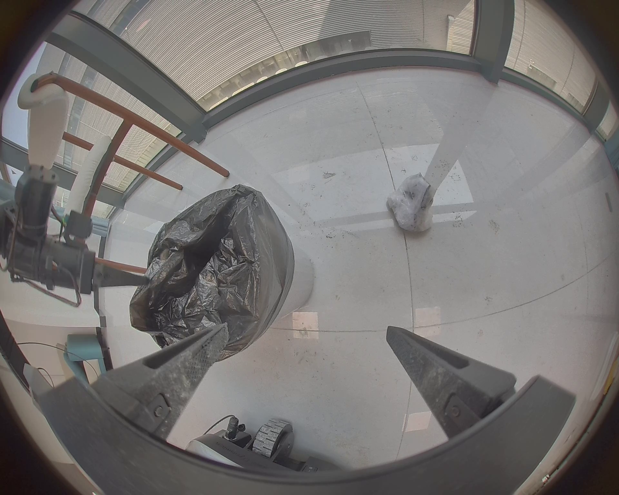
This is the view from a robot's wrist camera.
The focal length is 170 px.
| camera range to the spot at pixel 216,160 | 589 millimetres |
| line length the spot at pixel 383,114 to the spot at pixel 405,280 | 473 millimetres |
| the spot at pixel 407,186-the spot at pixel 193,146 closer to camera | The spot at pixel 407,186 |
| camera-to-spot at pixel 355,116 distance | 417 millimetres |
